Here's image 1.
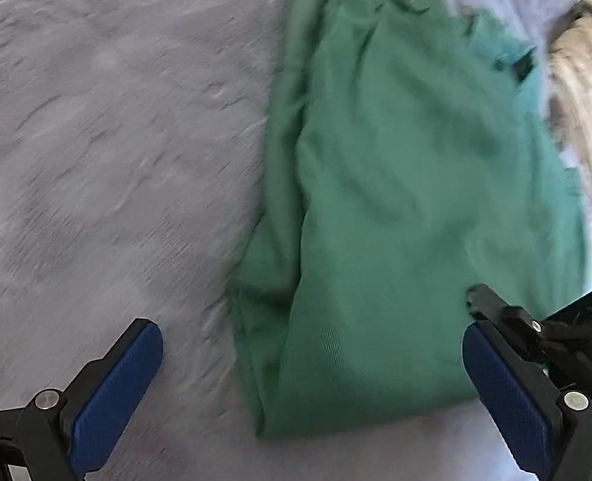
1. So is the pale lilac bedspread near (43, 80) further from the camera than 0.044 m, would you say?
Yep.
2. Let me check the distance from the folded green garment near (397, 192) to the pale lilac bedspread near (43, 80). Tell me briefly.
approx 0.167 m
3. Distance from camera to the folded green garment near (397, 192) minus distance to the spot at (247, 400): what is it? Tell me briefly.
0.041 m more distance.
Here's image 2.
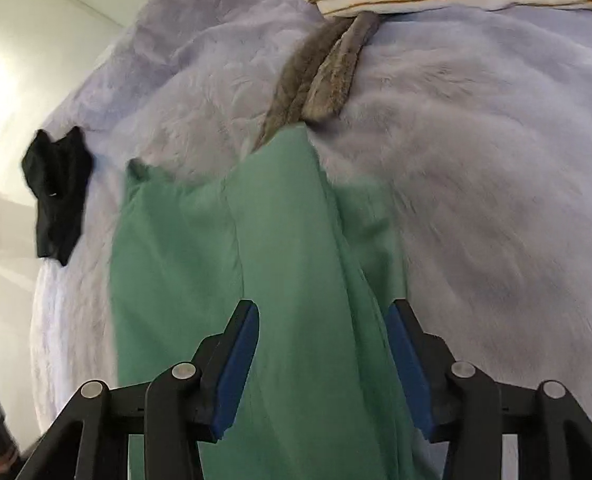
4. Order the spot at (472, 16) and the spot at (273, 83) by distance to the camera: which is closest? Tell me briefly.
It's the spot at (472, 16).
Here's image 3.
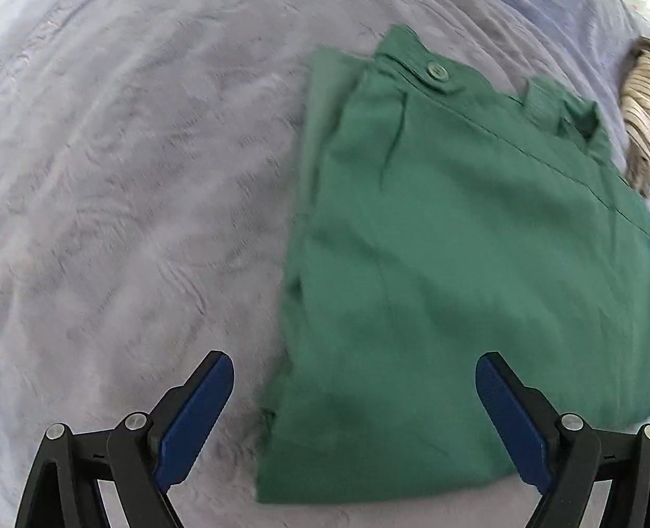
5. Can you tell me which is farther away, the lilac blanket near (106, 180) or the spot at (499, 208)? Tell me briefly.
It's the spot at (499, 208).
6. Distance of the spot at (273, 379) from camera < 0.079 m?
Nope.
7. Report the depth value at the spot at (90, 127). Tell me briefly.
It's roughly 0.158 m from the lens.
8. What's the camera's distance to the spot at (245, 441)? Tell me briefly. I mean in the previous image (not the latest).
The depth is 0.161 m.
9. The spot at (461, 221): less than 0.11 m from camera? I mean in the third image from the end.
Nope.
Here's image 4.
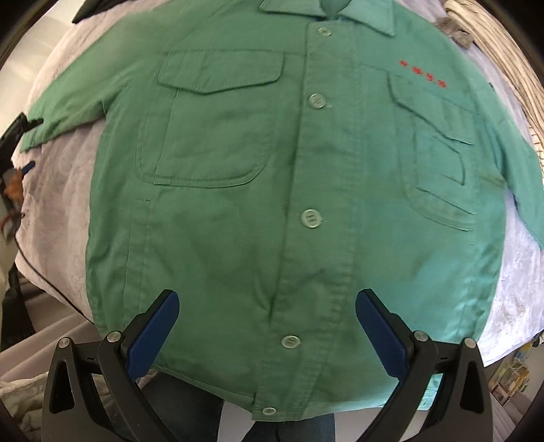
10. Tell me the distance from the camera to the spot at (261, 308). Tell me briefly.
Close to 0.157 m.
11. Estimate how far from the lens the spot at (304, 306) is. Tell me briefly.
Somewhere near 0.152 m.
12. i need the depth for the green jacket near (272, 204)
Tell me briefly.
About 0.159 m from the camera.
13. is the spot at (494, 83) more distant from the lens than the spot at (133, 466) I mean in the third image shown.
Yep.
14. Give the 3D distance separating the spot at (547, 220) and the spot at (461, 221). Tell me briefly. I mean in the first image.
Roughly 0.186 m.
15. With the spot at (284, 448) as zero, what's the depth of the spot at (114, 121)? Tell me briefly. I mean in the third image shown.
About 0.026 m.
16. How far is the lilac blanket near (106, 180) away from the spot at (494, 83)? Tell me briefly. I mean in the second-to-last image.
I'd say 0.329 m.
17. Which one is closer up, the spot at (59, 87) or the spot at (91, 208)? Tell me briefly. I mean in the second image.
The nearer one is the spot at (91, 208).
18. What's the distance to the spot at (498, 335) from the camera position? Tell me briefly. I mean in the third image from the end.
The spot at (498, 335) sits about 0.132 m away.
